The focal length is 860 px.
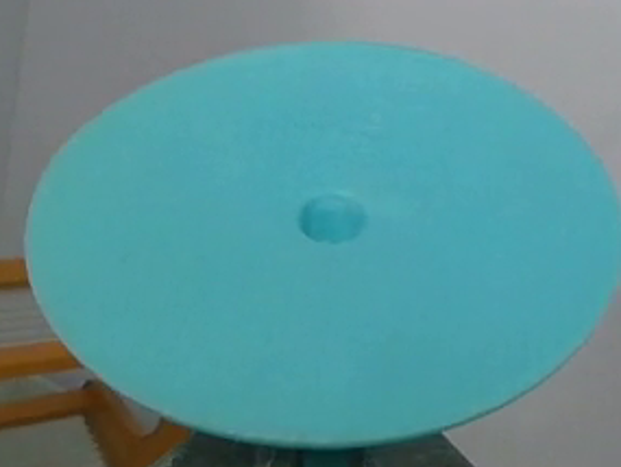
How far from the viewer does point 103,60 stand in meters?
0.83

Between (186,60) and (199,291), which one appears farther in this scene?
(186,60)

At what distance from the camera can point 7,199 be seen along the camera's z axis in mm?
927

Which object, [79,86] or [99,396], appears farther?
[79,86]

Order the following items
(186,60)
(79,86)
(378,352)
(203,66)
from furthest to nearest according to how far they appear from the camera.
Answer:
(79,86)
(186,60)
(203,66)
(378,352)

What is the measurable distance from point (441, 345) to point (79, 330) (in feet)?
0.13

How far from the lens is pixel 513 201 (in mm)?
106

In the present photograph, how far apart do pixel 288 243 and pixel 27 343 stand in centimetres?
38.0

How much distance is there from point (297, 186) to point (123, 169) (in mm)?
23

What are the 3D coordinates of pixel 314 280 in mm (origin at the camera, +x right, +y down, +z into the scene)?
(1, 6, 100)

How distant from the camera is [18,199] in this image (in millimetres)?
919

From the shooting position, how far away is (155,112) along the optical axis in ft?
0.40

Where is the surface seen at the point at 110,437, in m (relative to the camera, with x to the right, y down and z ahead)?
(-0.138, 0.141, 0.599)

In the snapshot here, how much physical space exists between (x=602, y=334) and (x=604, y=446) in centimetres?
10.2

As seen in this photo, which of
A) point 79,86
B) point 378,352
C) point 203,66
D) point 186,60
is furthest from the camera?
point 79,86

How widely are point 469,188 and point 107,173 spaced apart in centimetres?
4.7

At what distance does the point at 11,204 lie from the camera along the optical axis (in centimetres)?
92.7

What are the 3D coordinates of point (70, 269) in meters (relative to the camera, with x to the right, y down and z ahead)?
(-0.028, 0.004, 0.101)

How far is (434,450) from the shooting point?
9.4 centimetres

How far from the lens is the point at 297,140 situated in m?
0.12

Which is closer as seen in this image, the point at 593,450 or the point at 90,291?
the point at 90,291

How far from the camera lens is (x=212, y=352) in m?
0.09
